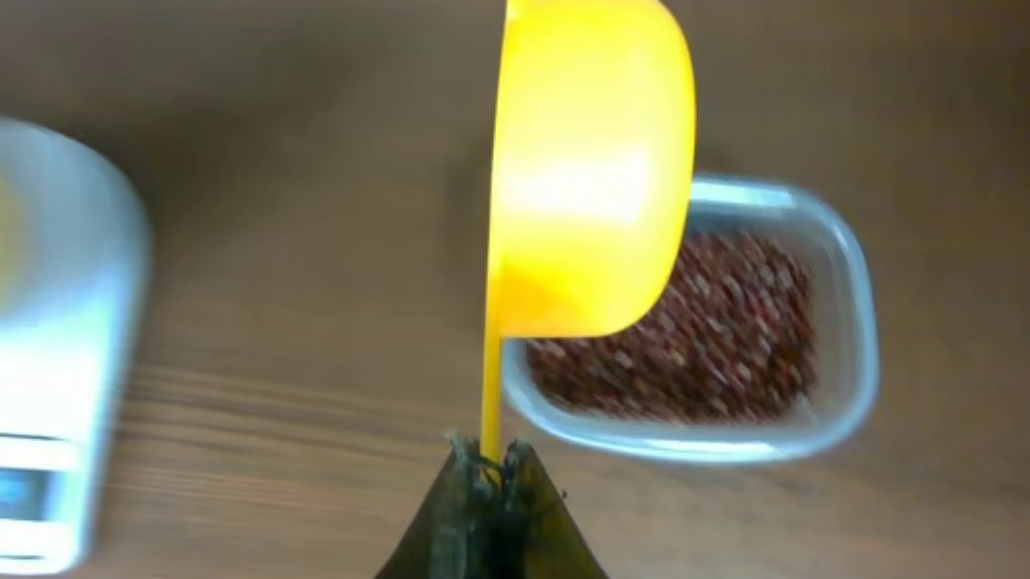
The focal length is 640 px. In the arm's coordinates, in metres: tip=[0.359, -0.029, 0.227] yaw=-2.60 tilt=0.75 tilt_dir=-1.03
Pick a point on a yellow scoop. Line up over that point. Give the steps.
Yellow scoop: pixel (592, 176)
Where the gripper would land: (499, 457)
Gap right in the image ≈ 0.013 m
Gap up in the image ≈ 0.046 m
Image right, in the arm's axes = (cos(yaw), sin(yaw)) = (cos(-2.60), sin(-2.60)) = (-0.857, -0.516)
Image up, in the arm's axes = (-sin(yaw), cos(yaw)) = (0.516, -0.857)
Move = gap right · image right + gap up · image up = 0.013 · (-0.857, -0.516) + 0.046 · (0.516, -0.857) = (0.013, -0.046) m
New position = tip + move = (0.359, -0.029) + (0.013, -0.046) = (0.372, -0.075) m
Distance to move = √(0.013² + (-0.046)²) = 0.048 m
Already lined up (within 0.02 m)? 0.048 ≥ 0.02, so no
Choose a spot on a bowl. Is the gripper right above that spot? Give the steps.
Bowl: pixel (734, 203)
Where the gripper would land: (499, 457)
Gap right in the image ≈ 0.105 m
Gap up in the image ≈ 0.111 m
Image right, in the arm's axes = (cos(yaw), sin(yaw)) = (cos(-2.60), sin(-2.60)) = (-0.857, -0.516)
Image up, in the arm's axes = (-sin(yaw), cos(yaw)) = (0.516, -0.857)
Move = gap right · image right + gap up · image up = 0.105 · (-0.857, -0.516) + 0.111 · (0.516, -0.857) = (-0.033, -0.149) m
New position = tip + move = (0.359, -0.029) + (-0.033, -0.149) = (0.326, -0.178) m
Distance to move = √((-0.033)² + (-0.149)²) = 0.153 m
Lined up (within 0.02 m)? 0.153 ≥ 0.02, so no
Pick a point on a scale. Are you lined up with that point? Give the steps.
Scale: pixel (2, 390)
Where the gripper would land: (499, 457)
Gap right in the image ≈ -0.244 m
Gap up in the image ≈ 0.028 m
Image right, in the arm's axes = (cos(yaw), sin(yaw)) = (cos(-2.60), sin(-2.60)) = (-0.857, -0.516)
Image up, in the arm's axes = (-sin(yaw), cos(yaw)) = (0.516, -0.857)
Move = gap right · image right + gap up · image up = -0.244 · (-0.857, -0.516) + 0.028 · (0.516, -0.857) = (0.224, 0.102) m
New position = tip + move = (0.359, -0.029) + (0.224, 0.102) = (0.583, 0.073) m
Distance to move = √(0.224² + 0.102²) = 0.246 m
Lined up (within 0.02 m)? 0.246 ≥ 0.02, so no
